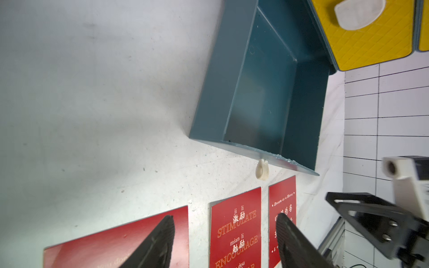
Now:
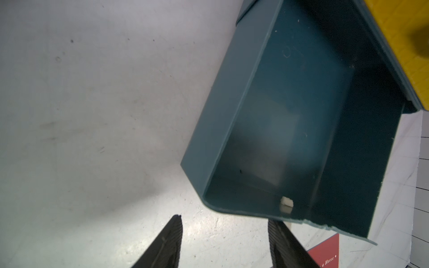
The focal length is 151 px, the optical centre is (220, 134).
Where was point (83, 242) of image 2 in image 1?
[115, 131]
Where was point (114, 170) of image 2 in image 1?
[139, 78]
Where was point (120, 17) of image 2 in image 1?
out of view
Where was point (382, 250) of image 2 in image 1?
[324, 198]
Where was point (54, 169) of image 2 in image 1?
[94, 63]
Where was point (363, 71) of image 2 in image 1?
[305, 47]
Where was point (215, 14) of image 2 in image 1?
out of view
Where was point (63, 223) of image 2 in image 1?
[99, 110]
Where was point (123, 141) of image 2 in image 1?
[146, 56]
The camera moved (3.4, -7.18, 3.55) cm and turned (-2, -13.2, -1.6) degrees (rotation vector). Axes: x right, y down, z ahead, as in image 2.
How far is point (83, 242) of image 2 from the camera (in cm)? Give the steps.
In image 1: (115, 131)
Lens distortion: small, but non-square pixels can throw off triangulation
Depth ≈ 9.4 cm
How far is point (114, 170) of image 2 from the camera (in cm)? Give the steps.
In image 1: (139, 78)
Lens distortion: small
With the camera's turn undone = (139, 78) rotated by (2, 13.2, 1.6) degrees = (180, 75)
Disparity in y = 75 - 170 = -95 px
Pixels from centre = 75 - 134 = -59 px
Depth = (focal length · move down - pixels from centre · move ahead) / disparity = (151 · (-7.18) - (-59) · 3.55) / (-95) = (-1084.18 - (-209.45)) / (-95) = -874.73 / (-95) = 9.2 cm
